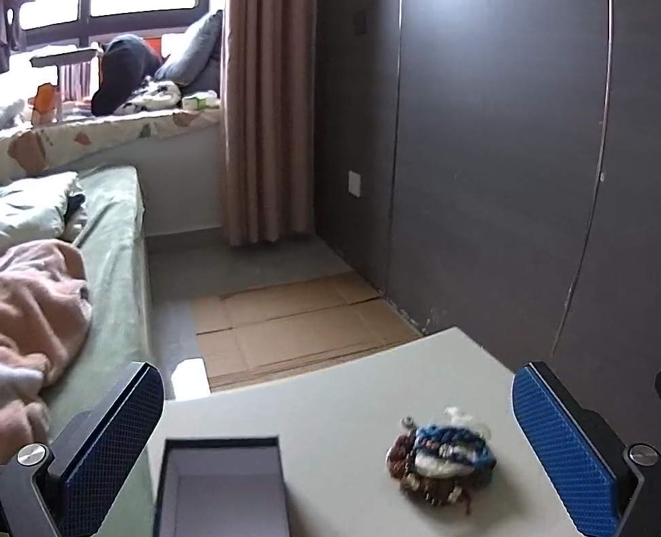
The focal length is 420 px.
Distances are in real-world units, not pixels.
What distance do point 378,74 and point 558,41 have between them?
2.411 feet

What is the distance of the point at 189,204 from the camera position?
1.82m

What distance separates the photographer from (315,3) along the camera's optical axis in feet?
5.31

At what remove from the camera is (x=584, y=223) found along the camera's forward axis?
70.9cm

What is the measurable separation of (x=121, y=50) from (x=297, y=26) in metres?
0.90

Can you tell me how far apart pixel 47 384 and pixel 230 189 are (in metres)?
1.36

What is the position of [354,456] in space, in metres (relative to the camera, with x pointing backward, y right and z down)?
(-0.395, 0.024, 0.190)

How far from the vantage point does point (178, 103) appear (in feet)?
5.75

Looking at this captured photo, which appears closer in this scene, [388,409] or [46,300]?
[388,409]

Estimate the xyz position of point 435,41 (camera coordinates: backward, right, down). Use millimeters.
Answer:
(-999, 288, -614)

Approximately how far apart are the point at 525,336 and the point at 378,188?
0.75 meters

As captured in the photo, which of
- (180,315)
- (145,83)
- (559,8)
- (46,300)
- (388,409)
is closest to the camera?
(388,409)

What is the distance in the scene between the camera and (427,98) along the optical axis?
109.3 centimetres

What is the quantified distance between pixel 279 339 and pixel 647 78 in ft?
3.93

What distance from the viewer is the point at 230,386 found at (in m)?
1.11

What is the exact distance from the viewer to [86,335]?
54.5 cm

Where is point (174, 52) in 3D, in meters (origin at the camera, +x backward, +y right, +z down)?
(-1.871, -0.820, -1.114)

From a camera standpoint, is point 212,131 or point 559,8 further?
point 212,131

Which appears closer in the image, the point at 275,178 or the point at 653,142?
the point at 653,142

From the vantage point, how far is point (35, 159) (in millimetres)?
1417

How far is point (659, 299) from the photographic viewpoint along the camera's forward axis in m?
0.57

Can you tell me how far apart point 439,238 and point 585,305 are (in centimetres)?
50.4

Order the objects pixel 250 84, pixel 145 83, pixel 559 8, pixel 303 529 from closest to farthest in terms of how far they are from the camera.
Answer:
pixel 303 529, pixel 559 8, pixel 250 84, pixel 145 83
